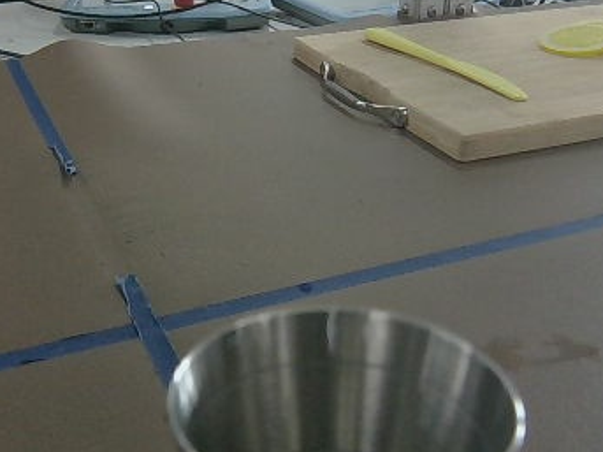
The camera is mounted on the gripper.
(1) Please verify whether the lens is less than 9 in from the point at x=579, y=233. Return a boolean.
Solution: False
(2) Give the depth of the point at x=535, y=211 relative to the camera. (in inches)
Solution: I'd estimate 16.9 in.
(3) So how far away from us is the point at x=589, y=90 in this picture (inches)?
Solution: I'd say 21.7 in.
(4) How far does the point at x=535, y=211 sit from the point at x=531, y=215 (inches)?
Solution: Around 0.2 in.
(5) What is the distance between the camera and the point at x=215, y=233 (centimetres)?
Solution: I'd say 40.2 cm.
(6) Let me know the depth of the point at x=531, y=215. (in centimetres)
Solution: Roughly 42.5 cm from the viewpoint.
